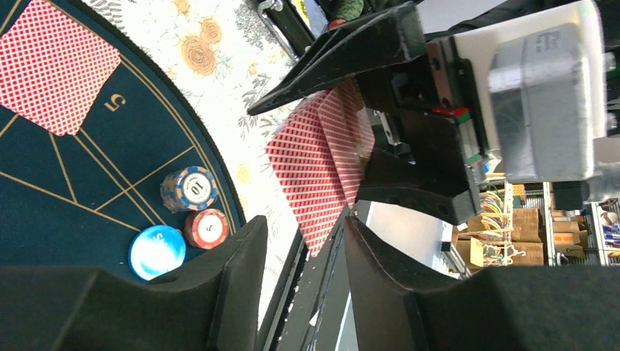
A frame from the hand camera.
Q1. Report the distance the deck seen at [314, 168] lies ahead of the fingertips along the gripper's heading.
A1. Only counting the approach direction, the deck seen at [314, 168] is forward of the fingertip plane by 0.028 m.

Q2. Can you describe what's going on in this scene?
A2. A black robot gripper is holding red-and-white patterned cards above a table with a floral cover. A dark game mat with gold lines is on the left, with some round pieces and another patterned card on it. Shelves holding cardboard boxes and other items are visible in the background on the right.

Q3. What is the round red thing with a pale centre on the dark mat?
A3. It is a red poker chip.

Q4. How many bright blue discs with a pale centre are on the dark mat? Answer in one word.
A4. One

